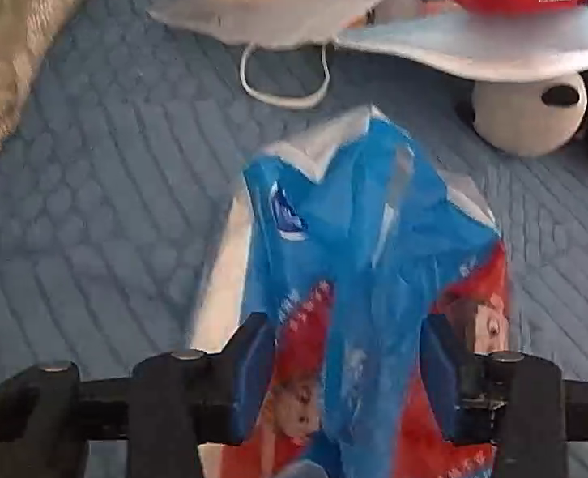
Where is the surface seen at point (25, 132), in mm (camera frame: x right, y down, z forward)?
(-99, -37, 205)

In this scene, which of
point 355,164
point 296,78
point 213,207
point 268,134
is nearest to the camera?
point 355,164

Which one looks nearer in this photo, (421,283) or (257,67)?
(421,283)

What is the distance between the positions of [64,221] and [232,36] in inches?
4.22

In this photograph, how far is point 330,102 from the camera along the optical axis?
0.864 ft

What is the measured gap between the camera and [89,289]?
7.31 inches

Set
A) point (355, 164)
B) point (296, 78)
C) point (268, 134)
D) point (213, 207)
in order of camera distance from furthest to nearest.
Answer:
point (296, 78) → point (268, 134) → point (213, 207) → point (355, 164)

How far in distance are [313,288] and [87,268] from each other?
80 millimetres

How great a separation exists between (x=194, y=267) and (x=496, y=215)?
5.43 inches

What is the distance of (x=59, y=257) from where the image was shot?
18.8 cm

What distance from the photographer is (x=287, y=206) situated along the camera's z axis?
0.164 meters

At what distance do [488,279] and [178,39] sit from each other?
168 millimetres

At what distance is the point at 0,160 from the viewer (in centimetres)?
19.6

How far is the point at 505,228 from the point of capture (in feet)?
0.845

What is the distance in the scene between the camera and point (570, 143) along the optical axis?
308mm

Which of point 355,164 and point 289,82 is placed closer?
point 355,164

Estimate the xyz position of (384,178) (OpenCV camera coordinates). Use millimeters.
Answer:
(25, -17, 168)

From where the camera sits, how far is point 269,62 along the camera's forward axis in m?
0.264

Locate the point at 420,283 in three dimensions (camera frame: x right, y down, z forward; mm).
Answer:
(36, 13, 171)

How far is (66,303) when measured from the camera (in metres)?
0.181

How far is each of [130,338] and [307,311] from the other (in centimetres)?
6.4

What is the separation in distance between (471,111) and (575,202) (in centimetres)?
7.2
